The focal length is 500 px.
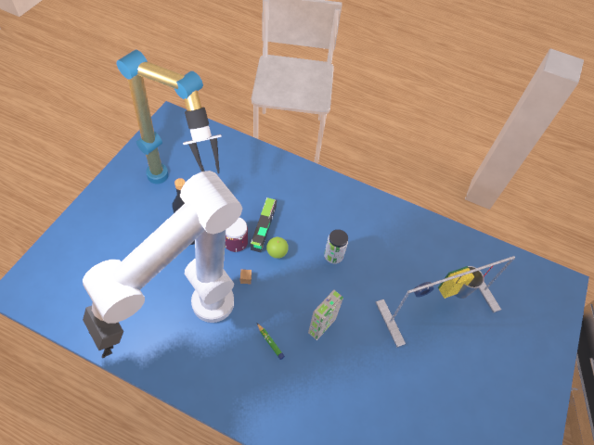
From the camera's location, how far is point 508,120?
2.67m

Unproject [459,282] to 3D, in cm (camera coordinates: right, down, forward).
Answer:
(48.9, 18.0, 150.1)

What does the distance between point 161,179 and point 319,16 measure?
56.50 inches

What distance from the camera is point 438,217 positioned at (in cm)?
184.5

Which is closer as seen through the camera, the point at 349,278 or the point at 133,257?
the point at 133,257

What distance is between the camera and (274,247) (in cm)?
165.3

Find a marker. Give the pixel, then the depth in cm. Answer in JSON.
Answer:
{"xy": [271, 342], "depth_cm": 152.2}

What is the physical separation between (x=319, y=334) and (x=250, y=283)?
0.29m

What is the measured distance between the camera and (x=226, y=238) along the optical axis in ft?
5.38

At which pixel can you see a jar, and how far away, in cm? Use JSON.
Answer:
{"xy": [237, 236], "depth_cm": 162.2}

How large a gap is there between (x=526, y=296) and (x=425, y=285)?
0.50 metres

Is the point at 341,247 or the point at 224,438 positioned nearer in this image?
the point at 341,247

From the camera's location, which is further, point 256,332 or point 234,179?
point 234,179

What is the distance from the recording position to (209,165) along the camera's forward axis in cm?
189.9

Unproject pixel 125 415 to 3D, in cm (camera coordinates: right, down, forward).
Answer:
(-76.9, 86.9, 224.7)

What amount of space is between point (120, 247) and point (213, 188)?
70.5 centimetres

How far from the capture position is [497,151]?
2.67m

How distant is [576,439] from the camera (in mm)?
2283

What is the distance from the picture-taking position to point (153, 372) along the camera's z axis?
1466 millimetres

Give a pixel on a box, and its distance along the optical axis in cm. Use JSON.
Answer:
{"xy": [325, 314], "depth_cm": 141.8}
